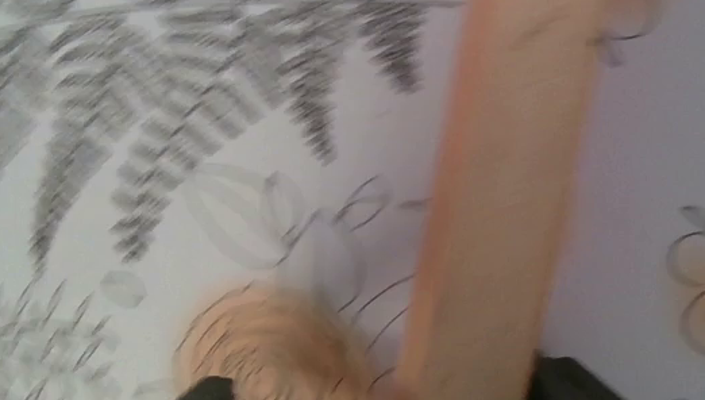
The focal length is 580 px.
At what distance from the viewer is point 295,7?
0.106 metres

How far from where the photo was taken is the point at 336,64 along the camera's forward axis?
104 mm

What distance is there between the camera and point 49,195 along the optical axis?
120 millimetres

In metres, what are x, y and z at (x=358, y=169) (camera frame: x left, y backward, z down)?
(-0.001, -0.104, -0.005)

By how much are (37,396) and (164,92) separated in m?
0.070

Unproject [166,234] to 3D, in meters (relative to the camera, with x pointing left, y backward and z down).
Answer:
(0.036, -0.114, 0.007)

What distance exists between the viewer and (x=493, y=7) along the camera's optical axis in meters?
0.078

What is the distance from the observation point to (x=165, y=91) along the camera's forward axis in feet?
0.371

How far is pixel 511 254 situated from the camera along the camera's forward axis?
0.083m

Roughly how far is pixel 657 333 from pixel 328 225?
5.8cm

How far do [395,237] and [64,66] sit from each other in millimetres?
76

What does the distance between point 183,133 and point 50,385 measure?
6.1 centimetres

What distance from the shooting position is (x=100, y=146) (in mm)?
117

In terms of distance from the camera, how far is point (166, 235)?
11.4 centimetres

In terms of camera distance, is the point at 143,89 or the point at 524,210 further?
the point at 143,89

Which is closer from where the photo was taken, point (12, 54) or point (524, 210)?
point (524, 210)

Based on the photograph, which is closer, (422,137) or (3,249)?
(422,137)

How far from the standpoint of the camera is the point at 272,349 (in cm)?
10.9

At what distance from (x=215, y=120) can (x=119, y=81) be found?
2.2 centimetres

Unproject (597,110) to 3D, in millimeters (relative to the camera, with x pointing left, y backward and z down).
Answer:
(-40, -94, -15)

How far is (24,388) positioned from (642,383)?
0.121m
